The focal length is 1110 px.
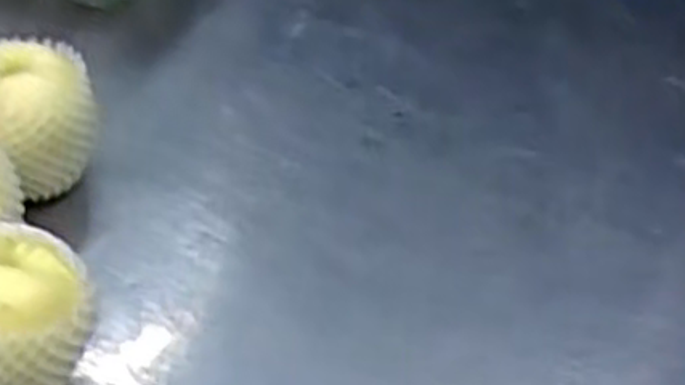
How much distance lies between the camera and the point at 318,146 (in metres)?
0.833

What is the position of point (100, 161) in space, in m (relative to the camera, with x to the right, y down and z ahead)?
(-0.173, -0.022, 0.787)

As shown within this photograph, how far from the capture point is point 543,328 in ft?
2.308

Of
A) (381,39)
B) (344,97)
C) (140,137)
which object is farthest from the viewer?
(381,39)

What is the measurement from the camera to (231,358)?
0.645 metres

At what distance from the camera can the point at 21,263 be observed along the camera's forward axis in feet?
1.864

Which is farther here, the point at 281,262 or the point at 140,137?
the point at 140,137

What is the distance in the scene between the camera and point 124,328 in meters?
0.650

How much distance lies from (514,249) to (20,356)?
362 millimetres

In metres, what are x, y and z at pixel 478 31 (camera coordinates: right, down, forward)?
(0.120, -0.143, 1.003)

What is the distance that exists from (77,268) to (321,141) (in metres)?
0.297

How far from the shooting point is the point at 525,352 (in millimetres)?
684

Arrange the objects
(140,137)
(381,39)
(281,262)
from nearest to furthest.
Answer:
(281,262)
(140,137)
(381,39)

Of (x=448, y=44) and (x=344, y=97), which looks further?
(x=448, y=44)

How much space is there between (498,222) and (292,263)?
0.536 feet

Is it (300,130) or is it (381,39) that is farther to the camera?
(381,39)

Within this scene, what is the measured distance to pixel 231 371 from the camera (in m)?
0.638

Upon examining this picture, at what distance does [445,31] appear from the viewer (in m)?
0.999

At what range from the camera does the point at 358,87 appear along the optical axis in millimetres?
903

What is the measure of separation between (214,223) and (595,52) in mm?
425

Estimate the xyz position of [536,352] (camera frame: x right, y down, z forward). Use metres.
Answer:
(0.118, 0.097, 0.686)

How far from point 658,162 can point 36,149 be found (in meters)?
0.478

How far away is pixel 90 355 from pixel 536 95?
18.62 inches
